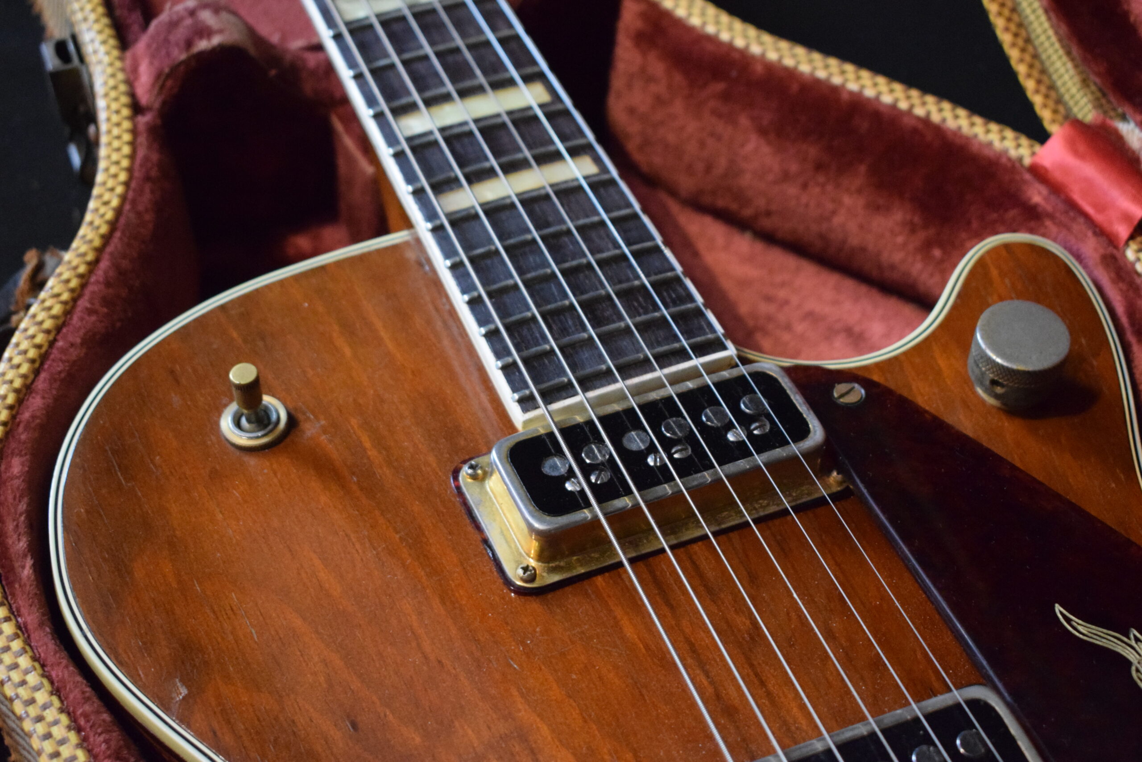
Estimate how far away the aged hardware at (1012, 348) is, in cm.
46.6
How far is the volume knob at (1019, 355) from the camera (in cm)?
46.6
